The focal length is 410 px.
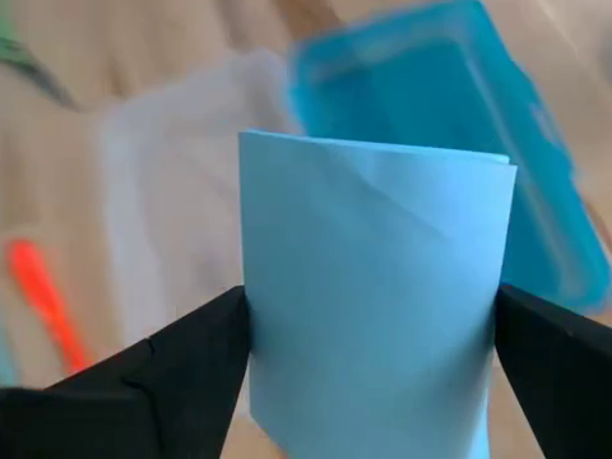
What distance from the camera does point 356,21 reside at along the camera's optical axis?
0.322m

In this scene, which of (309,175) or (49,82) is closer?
(309,175)

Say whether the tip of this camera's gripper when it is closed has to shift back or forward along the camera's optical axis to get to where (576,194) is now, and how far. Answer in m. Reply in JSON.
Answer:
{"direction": "forward", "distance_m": 0.122}

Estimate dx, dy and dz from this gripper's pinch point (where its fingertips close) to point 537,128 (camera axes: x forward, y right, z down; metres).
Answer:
(0.136, 0.124, -0.082)

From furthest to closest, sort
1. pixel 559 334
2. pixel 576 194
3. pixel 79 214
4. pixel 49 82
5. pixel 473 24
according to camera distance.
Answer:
pixel 49 82
pixel 79 214
pixel 473 24
pixel 576 194
pixel 559 334

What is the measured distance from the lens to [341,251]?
83 millimetres

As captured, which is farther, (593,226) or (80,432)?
(593,226)

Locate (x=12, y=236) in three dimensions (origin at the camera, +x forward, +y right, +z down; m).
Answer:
(0.329, -0.223, 0.005)

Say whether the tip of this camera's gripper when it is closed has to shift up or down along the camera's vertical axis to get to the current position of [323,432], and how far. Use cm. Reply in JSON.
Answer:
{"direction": "down", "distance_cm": 2.7}

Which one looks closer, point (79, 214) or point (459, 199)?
point (459, 199)

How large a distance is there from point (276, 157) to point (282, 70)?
25.9 centimetres

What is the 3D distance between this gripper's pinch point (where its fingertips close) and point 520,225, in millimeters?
190

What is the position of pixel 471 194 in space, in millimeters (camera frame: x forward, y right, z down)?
(80, 33, -7)

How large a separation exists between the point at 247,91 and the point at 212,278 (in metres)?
0.146

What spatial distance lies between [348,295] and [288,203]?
23mm

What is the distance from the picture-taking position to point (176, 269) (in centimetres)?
29.6

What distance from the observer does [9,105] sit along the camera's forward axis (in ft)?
1.198

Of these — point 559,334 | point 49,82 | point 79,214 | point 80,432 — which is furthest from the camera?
point 49,82

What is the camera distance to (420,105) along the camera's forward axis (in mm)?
291

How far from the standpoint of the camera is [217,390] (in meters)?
0.083

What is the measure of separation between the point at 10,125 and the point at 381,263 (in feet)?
1.282

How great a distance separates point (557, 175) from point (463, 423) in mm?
199

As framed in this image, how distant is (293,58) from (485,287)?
9.99 inches

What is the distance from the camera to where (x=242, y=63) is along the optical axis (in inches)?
13.06

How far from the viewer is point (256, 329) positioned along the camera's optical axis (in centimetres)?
10.1

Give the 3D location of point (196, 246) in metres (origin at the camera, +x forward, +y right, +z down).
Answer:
(0.297, -0.076, 0.012)

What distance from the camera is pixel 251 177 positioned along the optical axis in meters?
0.096
